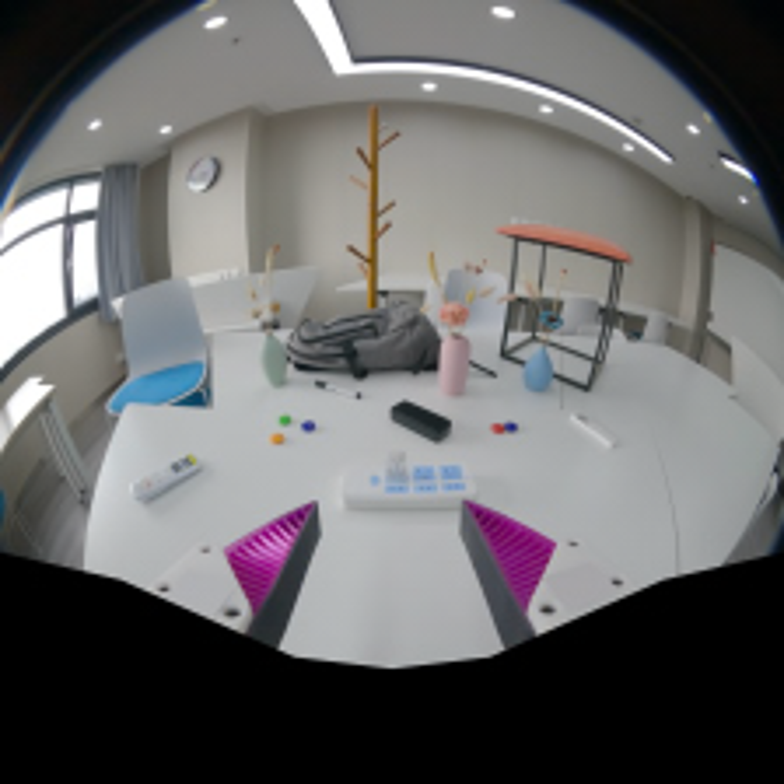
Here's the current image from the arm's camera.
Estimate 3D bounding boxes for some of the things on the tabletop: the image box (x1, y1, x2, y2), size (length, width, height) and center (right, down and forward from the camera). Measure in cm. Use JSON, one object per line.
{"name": "white remote control", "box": [343, 452, 476, 508], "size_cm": [20.5, 7.4, 5.1], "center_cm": [2.7, 15.0, 47.5]}

